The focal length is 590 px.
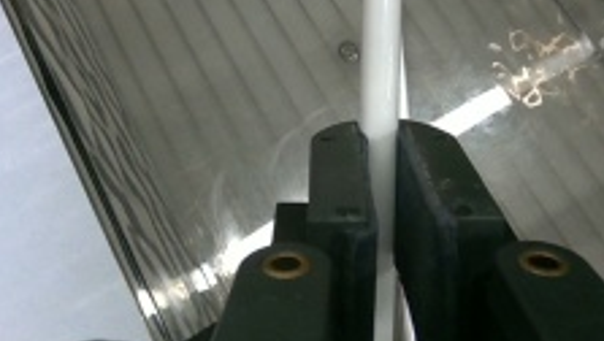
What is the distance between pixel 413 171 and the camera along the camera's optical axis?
0.087m

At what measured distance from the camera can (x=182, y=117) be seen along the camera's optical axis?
0.193m

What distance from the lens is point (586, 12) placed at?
0.624ft

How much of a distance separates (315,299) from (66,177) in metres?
0.148

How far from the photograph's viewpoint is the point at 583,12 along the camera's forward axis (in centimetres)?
19.1

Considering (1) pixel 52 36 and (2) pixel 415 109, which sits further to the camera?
(2) pixel 415 109

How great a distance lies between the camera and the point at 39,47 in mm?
123

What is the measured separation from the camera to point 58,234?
188mm

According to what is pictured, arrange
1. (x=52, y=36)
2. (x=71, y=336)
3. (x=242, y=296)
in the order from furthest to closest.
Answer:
(x=71, y=336), (x=52, y=36), (x=242, y=296)

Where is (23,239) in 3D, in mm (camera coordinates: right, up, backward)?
(-86, -21, -188)

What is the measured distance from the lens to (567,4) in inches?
7.63

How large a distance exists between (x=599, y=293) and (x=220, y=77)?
152 millimetres

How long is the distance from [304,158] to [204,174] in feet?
0.105

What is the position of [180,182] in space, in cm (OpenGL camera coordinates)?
(-3.8, -0.4, -18.7)

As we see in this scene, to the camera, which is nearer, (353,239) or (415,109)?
(353,239)

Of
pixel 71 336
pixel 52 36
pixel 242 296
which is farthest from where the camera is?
pixel 71 336

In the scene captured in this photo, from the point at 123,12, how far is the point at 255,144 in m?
0.068

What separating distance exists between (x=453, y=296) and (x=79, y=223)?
143 mm

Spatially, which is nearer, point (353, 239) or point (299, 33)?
point (353, 239)

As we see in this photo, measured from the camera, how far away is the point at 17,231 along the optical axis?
0.188 meters

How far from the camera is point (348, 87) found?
0.632 feet

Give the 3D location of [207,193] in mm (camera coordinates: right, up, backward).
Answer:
(-29, -7, -186)
